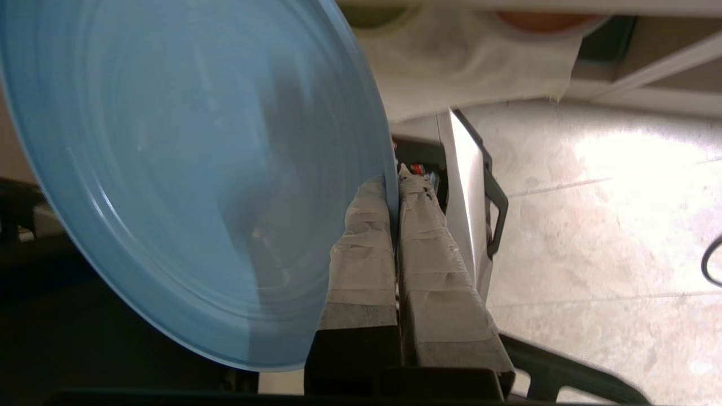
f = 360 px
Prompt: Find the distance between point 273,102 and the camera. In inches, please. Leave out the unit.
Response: 6.1

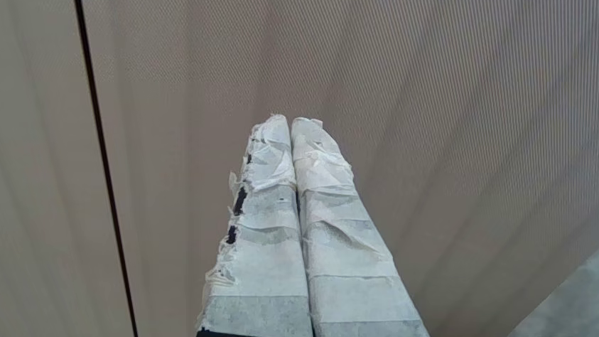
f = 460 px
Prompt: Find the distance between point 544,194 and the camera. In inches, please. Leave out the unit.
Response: 14.4

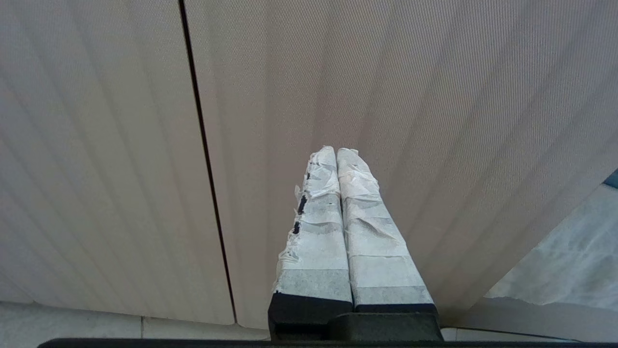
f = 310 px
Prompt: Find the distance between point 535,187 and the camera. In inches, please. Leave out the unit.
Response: 12.9

